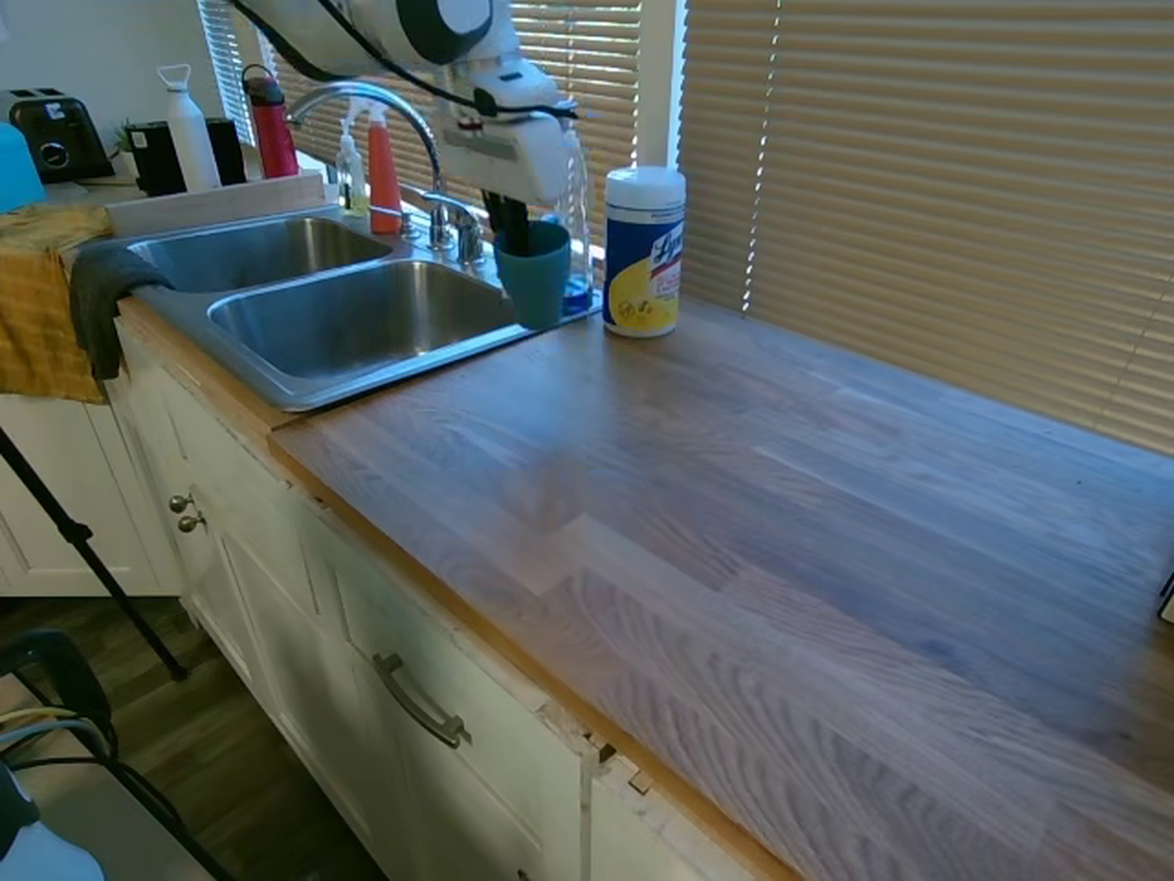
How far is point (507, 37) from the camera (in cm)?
63.9
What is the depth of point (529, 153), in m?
0.64
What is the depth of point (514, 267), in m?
0.78
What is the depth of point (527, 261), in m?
0.78
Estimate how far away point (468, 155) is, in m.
0.73
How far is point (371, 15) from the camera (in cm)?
54.2
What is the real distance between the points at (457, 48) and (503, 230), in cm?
21.3
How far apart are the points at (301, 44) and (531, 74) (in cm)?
19.2
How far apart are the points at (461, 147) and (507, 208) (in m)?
0.08
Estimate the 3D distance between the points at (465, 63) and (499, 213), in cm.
15.3
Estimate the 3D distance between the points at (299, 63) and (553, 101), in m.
0.21
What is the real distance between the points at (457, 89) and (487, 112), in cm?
3.7
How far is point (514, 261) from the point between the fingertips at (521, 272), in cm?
2.5
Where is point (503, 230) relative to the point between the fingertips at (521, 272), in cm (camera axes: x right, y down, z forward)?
-1.6, -3.7, -3.4
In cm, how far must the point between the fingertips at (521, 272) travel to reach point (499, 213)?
7.0
